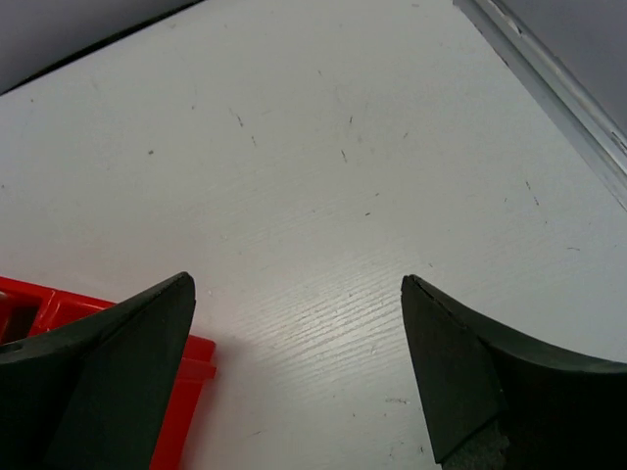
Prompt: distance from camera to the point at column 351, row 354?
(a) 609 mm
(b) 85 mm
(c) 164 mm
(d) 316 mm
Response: (d) 316 mm

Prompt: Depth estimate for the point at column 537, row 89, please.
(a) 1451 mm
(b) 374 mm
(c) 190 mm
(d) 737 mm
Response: (b) 374 mm

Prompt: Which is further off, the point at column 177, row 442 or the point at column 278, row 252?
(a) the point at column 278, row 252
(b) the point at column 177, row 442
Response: (a) the point at column 278, row 252

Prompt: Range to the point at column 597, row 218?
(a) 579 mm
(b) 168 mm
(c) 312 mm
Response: (c) 312 mm

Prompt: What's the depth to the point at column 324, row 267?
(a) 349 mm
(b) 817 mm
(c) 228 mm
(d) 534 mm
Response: (a) 349 mm

